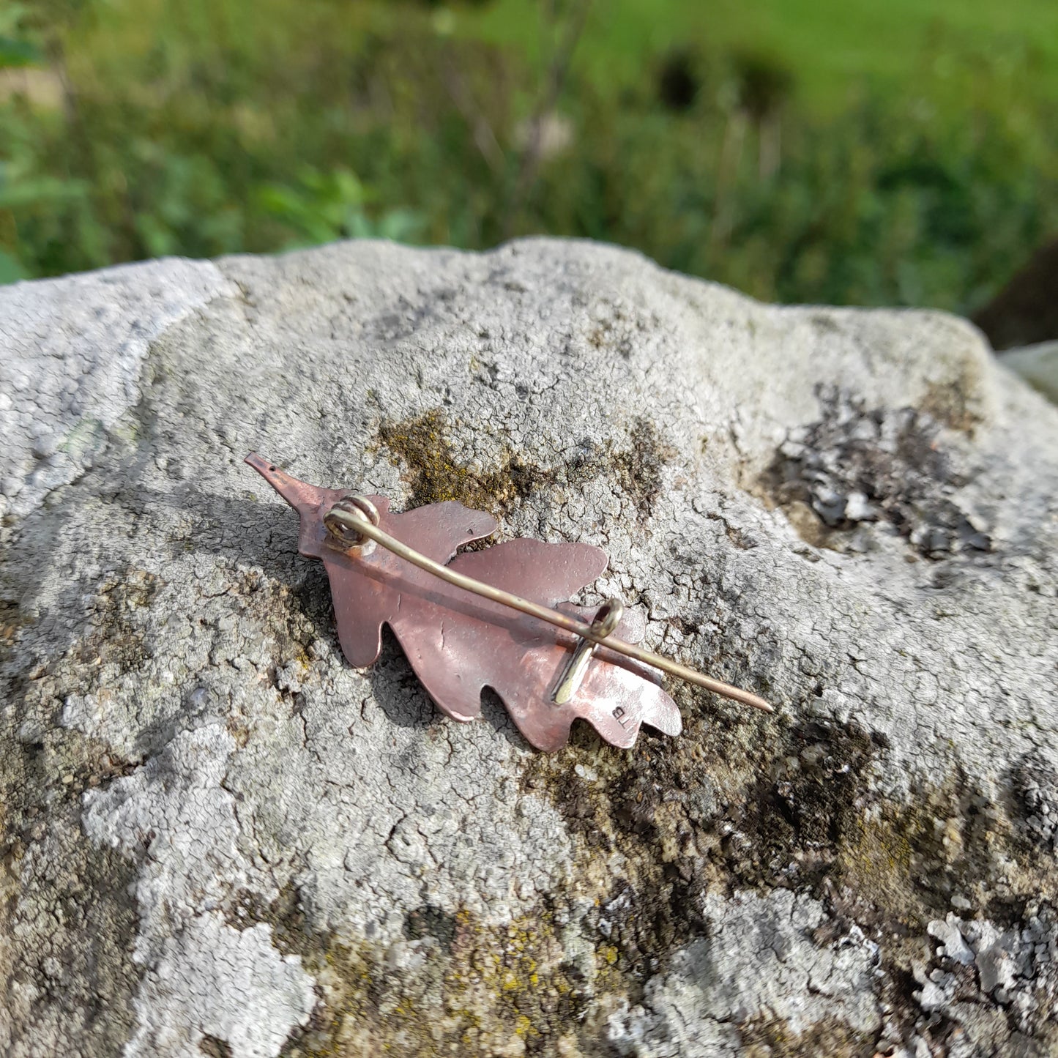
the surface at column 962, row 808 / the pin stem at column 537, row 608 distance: 53 mm
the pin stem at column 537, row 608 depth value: 128 mm
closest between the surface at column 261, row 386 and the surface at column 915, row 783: The surface at column 915, row 783
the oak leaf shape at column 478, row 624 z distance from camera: 131 mm
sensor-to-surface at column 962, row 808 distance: 125 mm
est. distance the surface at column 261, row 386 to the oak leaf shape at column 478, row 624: 45 mm
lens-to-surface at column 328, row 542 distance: 130 mm
